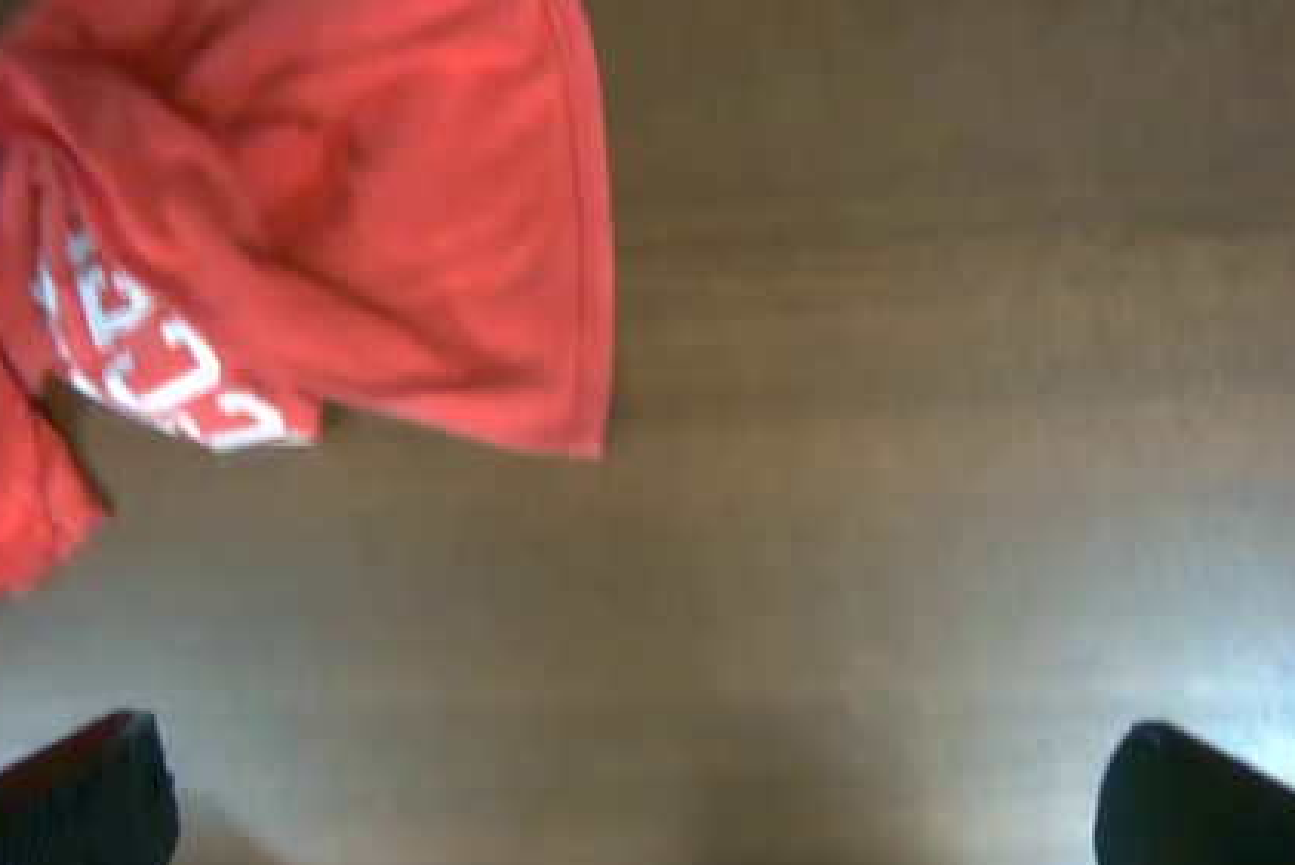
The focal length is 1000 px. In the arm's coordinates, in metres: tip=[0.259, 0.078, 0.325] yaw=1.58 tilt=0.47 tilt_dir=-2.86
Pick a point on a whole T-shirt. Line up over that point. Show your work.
Whole T-shirt: at (244, 210)
Where the gripper would land: (745, 506)
Error right in the image: about -0.215 m
Error up in the image: about 0.125 m
Image right, in the arm's axes = (cos(yaw), sin(yaw)) = (cos(1.58), sin(1.58)) = (-0.009, 1.000)
Image up, in the arm's axes = (-sin(yaw), cos(yaw)) = (-1.000, -0.009)
Move = error right * image right + error up * image up = -0.215 * (-0.009, 1.000) + 0.125 * (-1.000, -0.009) = (-0.123, -0.216) m
Goal = tip + move = (0.259, 0.078) + (-0.123, -0.216) = (0.136, -0.138) m
Length of the move = sqrt((-0.123)^2 + (-0.216)^2) = 0.249 m
Lined up before moving (within 0.02 m)? 0.249 >= 0.02, so no
